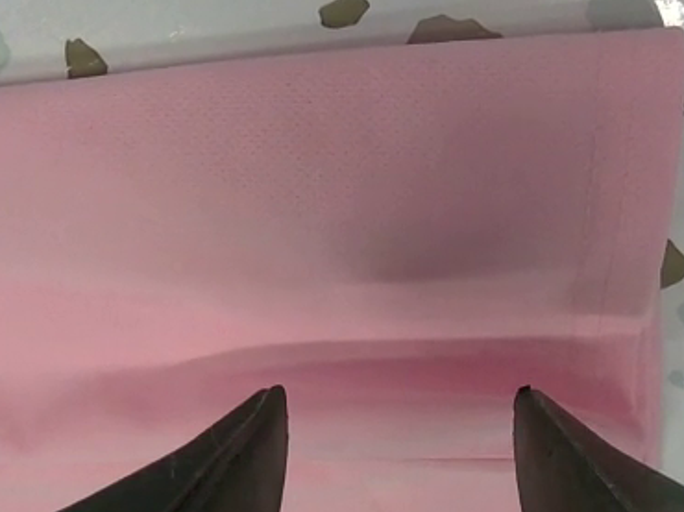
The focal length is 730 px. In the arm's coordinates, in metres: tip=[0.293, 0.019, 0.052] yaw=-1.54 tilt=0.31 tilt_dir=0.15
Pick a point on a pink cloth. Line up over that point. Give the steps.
Pink cloth: pixel (50, 274)
Spot straight below the gripper: (405, 305)
Offset right in the image ~ -0.091 m
Offset up in the image ~ 0.005 m
Image right, in the arm's axes = (cos(yaw), sin(yaw)) = (cos(-1.54), sin(-1.54)) = (0.031, -1.000)
Image up, in the arm's axes = (-sin(yaw), cos(yaw)) = (1.000, 0.031)
Move = offset right * image right + offset up * image up = -0.091 * (0.031, -1.000) + 0.005 * (1.000, 0.031) = (0.002, 0.091) m
Target = tip + move = (0.293, 0.019) + (0.002, 0.091) = (0.295, 0.110) m
Distance to move = sqrt(0.002**2 + 0.091**2) = 0.091 m
Lined up before the move (within 0.02 m)? 0.091 >= 0.02, so no
